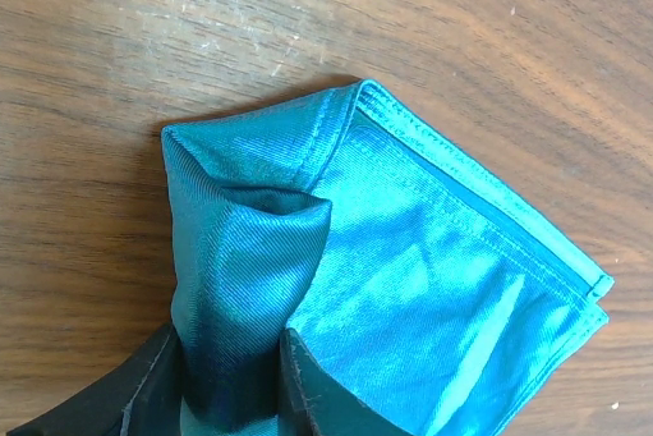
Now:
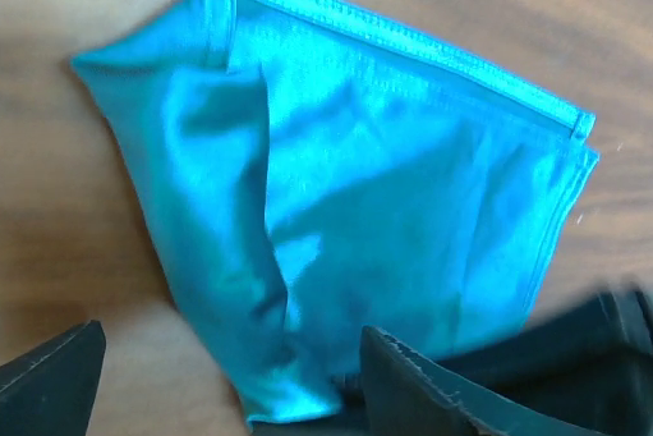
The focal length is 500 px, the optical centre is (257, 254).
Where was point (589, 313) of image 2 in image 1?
moved
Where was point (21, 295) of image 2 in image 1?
out of view
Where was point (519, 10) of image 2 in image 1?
[541, 117]
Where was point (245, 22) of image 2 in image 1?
moved
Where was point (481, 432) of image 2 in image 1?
on the gripper
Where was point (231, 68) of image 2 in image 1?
moved
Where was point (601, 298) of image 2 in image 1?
moved
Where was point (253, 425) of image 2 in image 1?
moved
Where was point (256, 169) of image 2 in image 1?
moved
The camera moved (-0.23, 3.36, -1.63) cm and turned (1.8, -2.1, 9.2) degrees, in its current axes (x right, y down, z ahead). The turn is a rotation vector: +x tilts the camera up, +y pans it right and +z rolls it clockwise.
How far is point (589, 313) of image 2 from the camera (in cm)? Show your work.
Same point in image 1: it moved, so can't triangulate
Depth by eye ≈ 14.0 cm
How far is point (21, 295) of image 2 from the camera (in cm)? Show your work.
Same point in image 1: out of view, so can't triangulate
Depth by eye ≈ 14.7 cm
